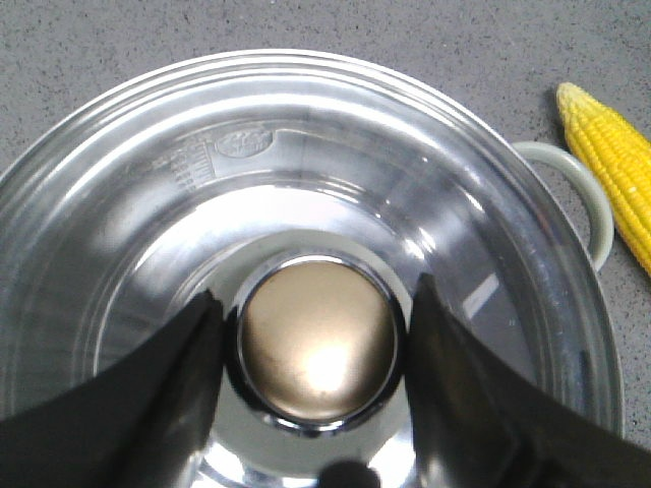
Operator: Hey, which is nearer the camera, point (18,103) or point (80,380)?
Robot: Going with point (80,380).
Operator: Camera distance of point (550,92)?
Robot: Somewhere near 39.5 cm.
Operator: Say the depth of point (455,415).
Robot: Close to 9.1 cm.
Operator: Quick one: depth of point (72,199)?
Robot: Point (72,199) sits about 19.7 cm away.
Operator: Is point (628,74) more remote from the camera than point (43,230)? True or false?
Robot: True
